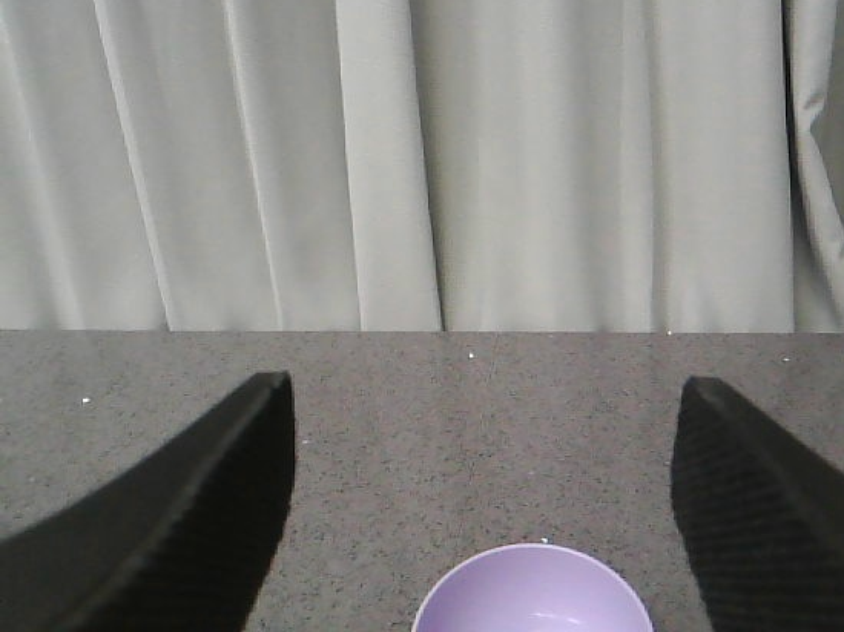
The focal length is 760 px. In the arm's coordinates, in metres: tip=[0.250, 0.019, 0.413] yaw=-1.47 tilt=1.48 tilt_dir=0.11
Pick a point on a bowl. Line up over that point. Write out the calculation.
Bowl: pixel (527, 586)
Spot straight below the gripper: below the image
Gap right in the image ≈ 0.017 m
Gap up in the image ≈ 0.242 m
Image right, in the arm's axes = (cos(yaw), sin(yaw)) = (cos(-1.47), sin(-1.47)) = (0.101, -0.995)
Image up, in the arm's axes = (-sin(yaw), cos(yaw)) = (0.995, 0.101)
Move = gap right · image right + gap up · image up = 0.017 · (0.101, -0.995) + 0.242 · (0.995, 0.101) = (0.243, 0.008) m
Target = tip + move = (0.250, 0.019) + (0.243, 0.008) = (0.493, 0.027) m
Length of the move = √(0.243² + 0.008²) = 0.243 m
Lined up before moving (within 0.02 m)? 0.243 ≥ 0.02, so no
